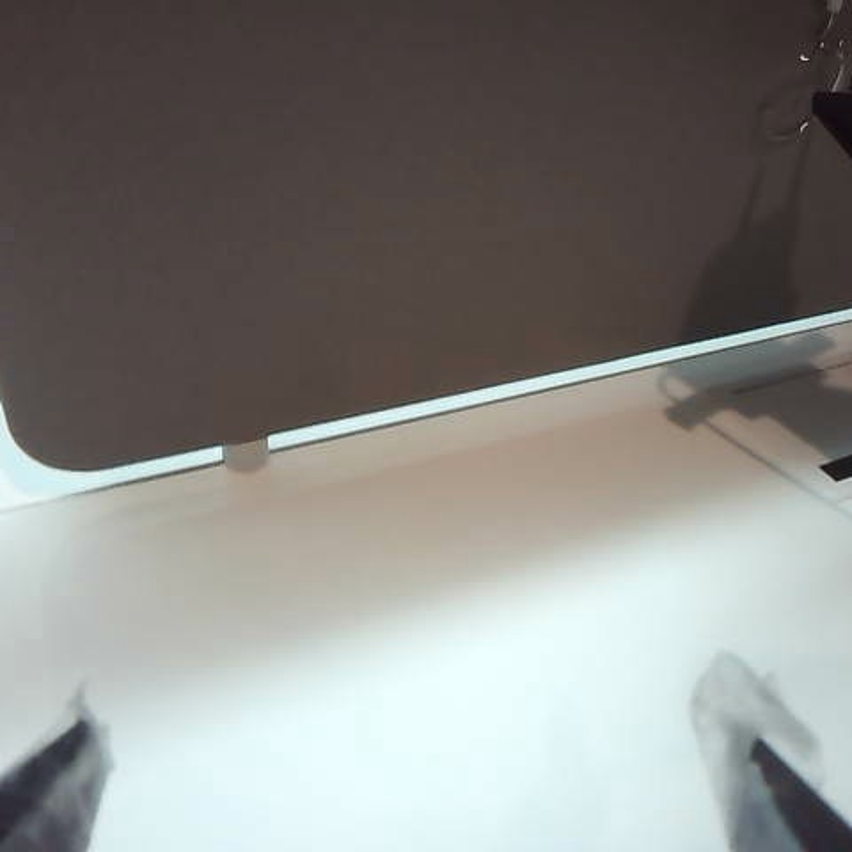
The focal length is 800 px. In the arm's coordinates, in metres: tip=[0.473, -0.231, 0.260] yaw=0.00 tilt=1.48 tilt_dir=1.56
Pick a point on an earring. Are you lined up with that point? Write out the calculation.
Earring: at (788, 110)
Spot straight below the gripper: below the image
Error right in the image ≈ 0.173 m
Error up in the image ≈ 0.408 m
Image right, in the arm's axes = (cos(yaw), sin(yaw)) = (cos(0.00), sin(0.00)) = (1.000, 0.000)
Image up, in the arm's axes = (-sin(yaw), cos(yaw)) = (0.000, 1.000)
Move = error right · image right + error up · image up = 0.173 · (1.000, 0.000) + 0.408 · (0.000, 1.000) = (0.173, 0.408) m
Target = tip + move = (0.473, -0.231) + (0.173, 0.408) = (0.646, 0.177) m
Distance to move = √(0.173² + 0.408²) = 0.443 m
Lined up (within 0.02 m)? 0.443 ≥ 0.02, so no
